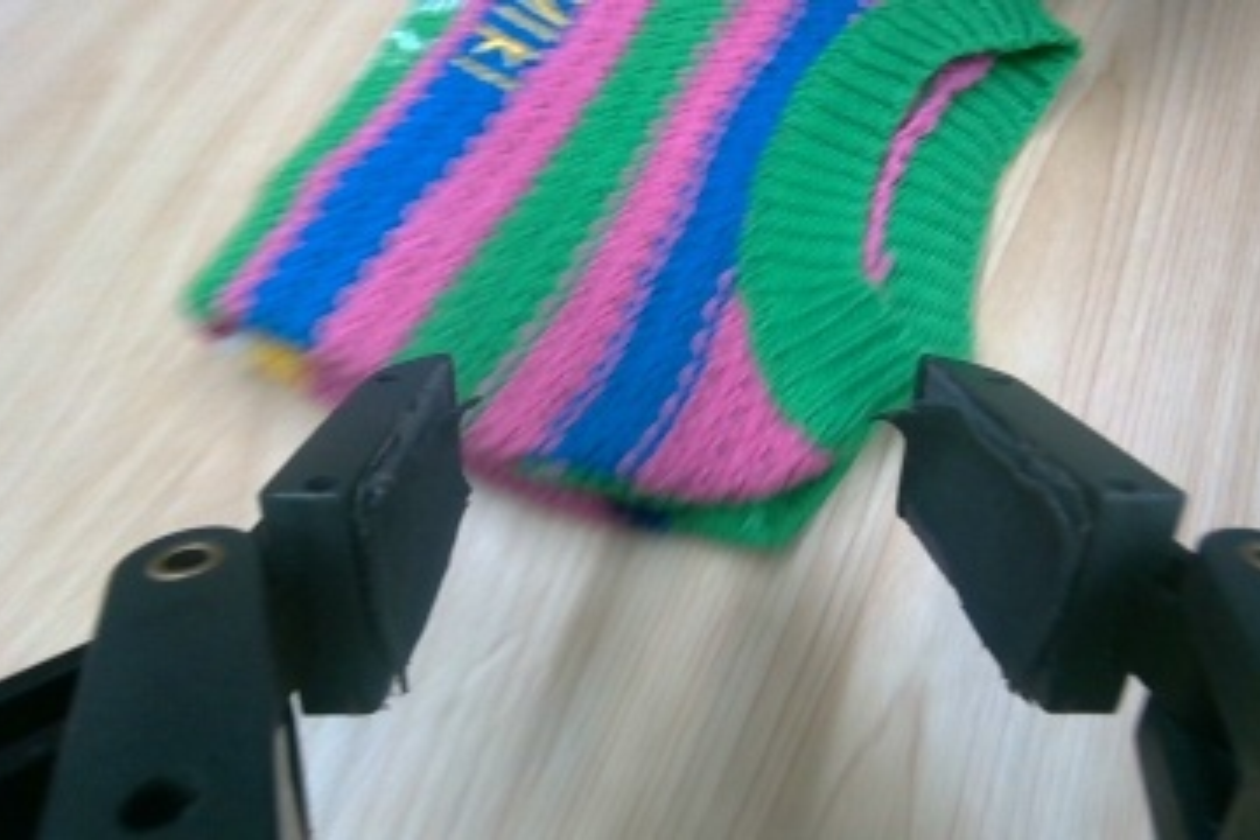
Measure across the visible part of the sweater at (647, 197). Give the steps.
Real size ≈ 14.9 cm
Edges: (351, 89), (972, 317)
Apparent size = sqrt((972 - 351)^2 + (317 - 89)^2) = 662 px
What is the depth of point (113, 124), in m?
0.19
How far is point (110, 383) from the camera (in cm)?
16.5
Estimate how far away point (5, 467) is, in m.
0.16
